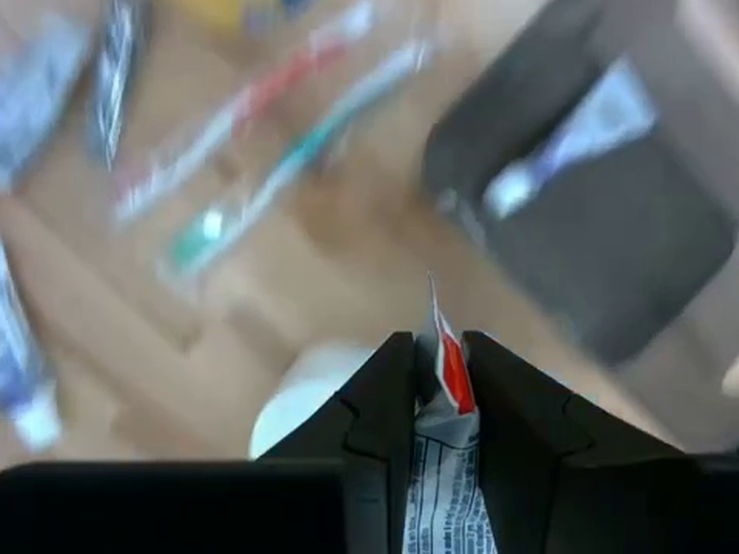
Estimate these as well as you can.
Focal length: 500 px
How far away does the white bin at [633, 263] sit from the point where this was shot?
roughly 28.1 centimeters
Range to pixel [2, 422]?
roughly 26.7 centimeters
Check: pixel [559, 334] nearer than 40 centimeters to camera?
yep
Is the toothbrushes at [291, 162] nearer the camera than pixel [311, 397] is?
nope
